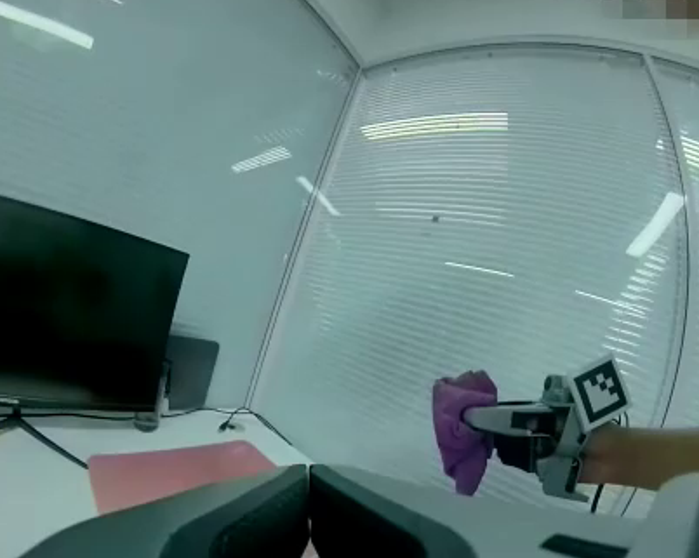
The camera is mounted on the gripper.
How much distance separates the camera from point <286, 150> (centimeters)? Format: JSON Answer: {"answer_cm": 93.2}
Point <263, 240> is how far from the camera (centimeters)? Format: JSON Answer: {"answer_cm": 90.5}
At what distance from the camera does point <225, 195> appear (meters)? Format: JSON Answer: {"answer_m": 0.763}
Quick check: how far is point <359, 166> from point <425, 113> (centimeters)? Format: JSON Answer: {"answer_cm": 31.5}
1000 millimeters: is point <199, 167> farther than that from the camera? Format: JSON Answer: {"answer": false}
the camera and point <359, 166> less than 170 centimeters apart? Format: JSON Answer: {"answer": true}
